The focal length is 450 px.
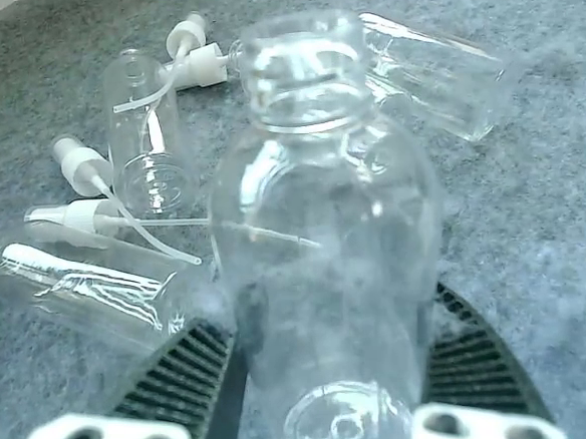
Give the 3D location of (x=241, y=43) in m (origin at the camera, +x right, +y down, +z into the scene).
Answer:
(-0.035, -0.118, 0.306)

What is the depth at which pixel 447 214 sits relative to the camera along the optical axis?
20.7 centimetres

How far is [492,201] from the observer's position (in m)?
0.21

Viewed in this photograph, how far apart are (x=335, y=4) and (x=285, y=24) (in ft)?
0.13

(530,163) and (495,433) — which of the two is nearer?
(495,433)

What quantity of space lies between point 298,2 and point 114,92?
14.3 cm

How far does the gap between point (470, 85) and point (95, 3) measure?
300 mm

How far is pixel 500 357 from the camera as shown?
0.305 feet

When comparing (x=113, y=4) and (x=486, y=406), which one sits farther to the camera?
(x=113, y=4)

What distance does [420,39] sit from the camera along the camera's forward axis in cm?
28.1

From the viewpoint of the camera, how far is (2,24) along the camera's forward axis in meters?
0.37

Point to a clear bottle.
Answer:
(325, 214)

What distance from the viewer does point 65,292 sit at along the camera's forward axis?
0.714ft

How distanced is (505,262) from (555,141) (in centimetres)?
7.5

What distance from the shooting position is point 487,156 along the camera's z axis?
226mm

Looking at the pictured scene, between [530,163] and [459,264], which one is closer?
[459,264]

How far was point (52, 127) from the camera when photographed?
0.29 meters

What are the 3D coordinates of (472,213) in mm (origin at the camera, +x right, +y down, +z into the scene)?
(82, -3, 210)
